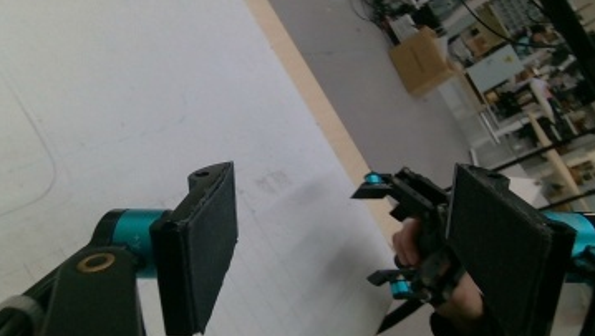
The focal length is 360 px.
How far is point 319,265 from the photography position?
1.292 ft

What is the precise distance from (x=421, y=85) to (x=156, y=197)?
9.412ft

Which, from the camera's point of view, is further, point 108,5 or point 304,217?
point 304,217

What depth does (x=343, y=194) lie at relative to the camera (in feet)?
1.60

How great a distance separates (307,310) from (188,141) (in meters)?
0.20

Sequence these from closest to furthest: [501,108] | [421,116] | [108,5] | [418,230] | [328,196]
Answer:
1. [108,5]
2. [418,230]
3. [328,196]
4. [421,116]
5. [501,108]

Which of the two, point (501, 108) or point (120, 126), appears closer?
point (120, 126)

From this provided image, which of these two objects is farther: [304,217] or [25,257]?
[304,217]

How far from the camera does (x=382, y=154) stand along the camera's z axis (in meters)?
2.16

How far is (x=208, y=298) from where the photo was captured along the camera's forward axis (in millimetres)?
80

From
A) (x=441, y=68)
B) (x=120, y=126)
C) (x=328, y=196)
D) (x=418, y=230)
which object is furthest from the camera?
(x=441, y=68)

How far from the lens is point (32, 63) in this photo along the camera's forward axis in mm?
266

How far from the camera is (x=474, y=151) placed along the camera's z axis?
151.01 inches

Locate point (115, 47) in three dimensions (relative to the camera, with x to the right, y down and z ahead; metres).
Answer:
(-0.161, -0.107, 0.323)

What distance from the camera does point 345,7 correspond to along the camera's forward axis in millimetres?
2758

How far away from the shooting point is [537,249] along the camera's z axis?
6.7cm

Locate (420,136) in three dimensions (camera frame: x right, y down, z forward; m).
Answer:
(0.951, -0.244, 2.757)

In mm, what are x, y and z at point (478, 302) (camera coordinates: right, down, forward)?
(199, 148, 386)

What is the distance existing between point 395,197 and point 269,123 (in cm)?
17.2

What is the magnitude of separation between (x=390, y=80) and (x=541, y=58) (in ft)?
7.01

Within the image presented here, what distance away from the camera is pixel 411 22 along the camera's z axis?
10.255ft

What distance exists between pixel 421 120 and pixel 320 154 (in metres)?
2.68

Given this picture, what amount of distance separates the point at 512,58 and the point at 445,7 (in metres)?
1.12
